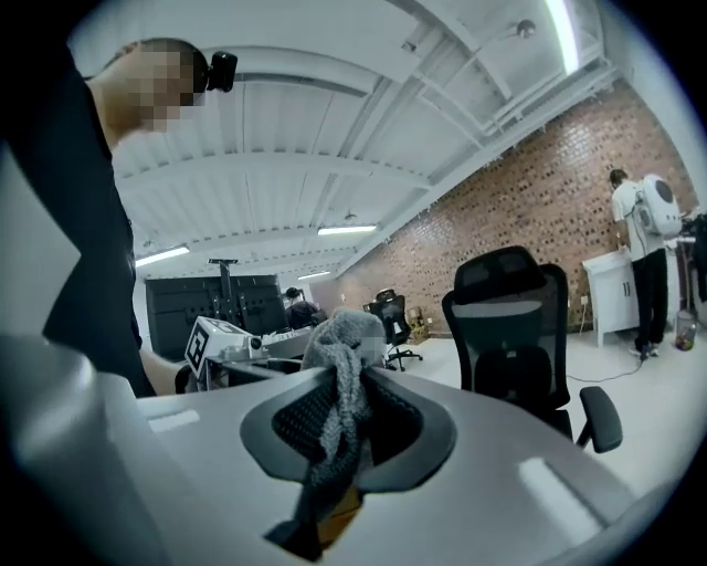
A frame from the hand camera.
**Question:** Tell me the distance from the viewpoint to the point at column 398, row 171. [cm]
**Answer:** 224.4 centimeters

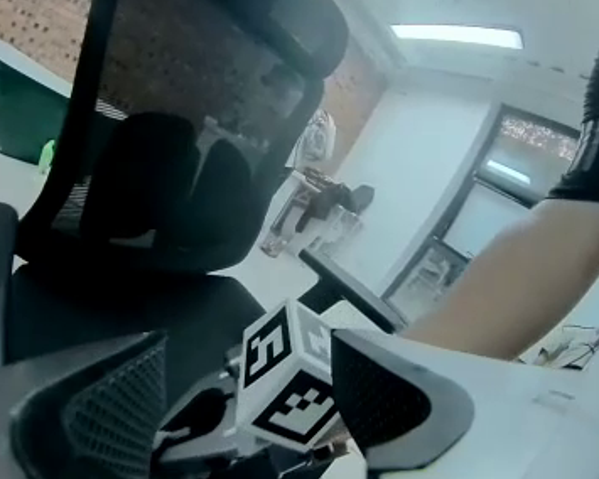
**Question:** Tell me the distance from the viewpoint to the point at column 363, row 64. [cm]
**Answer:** 272.5 centimeters

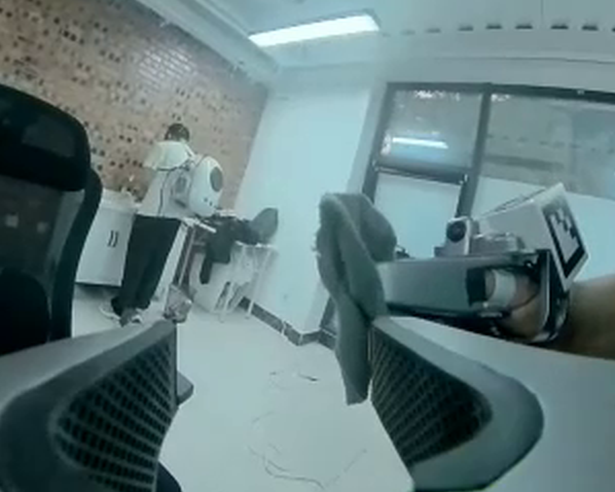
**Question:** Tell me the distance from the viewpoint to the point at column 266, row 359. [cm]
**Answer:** 245.5 centimeters

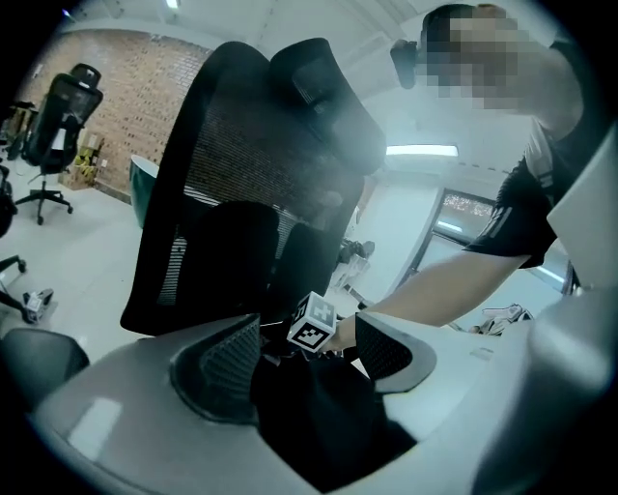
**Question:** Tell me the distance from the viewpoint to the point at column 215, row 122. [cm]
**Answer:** 15.5 centimeters

